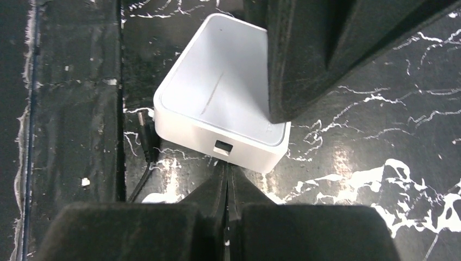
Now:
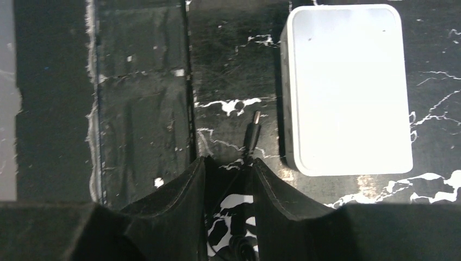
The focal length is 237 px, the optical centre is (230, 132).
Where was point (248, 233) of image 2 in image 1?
hidden
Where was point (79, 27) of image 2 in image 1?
[19, 38]
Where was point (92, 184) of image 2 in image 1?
[16, 183]
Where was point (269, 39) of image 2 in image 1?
hidden
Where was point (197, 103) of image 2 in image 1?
[125, 109]
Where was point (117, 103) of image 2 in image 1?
[51, 107]
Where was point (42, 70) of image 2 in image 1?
out of view
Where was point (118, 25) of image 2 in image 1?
[58, 38]
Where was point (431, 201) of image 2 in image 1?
[335, 200]
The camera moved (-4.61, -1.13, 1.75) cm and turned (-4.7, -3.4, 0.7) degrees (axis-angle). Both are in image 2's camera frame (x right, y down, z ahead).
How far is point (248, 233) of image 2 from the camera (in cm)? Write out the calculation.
Match in image 1: hidden, so can't triangulate
Depth by eye ≈ 15.6 cm
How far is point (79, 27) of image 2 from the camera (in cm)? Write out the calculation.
Match in image 1: (19, 38)
Lens distortion: small
Corrected for the turn = (19, 38) rotated by (4.7, 3.4, -0.7) degrees = (35, 23)
Parallax in x = 35 - 79 = -44 px
Pixels from centre = 35 - 230 = -195 px
Depth = (focal length × move right - pixels from centre × move ahead) / parallax = (237 × (-4.61) - (-195) × 1.75) / (-44) = (-1092.57 - (-341.25)) / (-44) = -751.32 / (-44) = 17.1 cm
